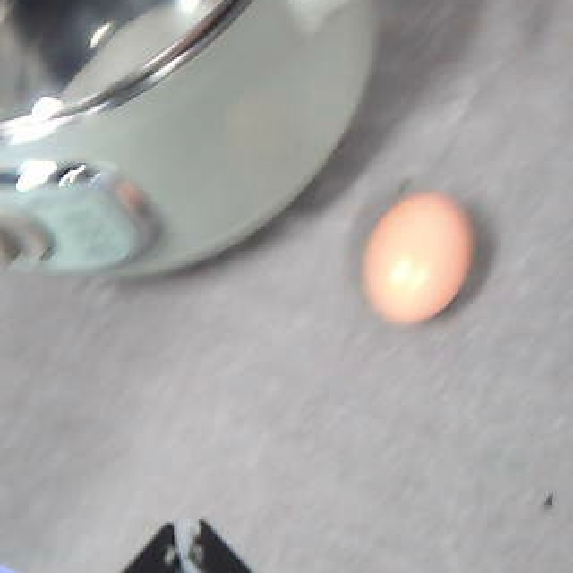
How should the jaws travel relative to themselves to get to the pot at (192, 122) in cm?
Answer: 0.3 centimeters right, 5.5 centimeters up, 21.5 centimeters forward
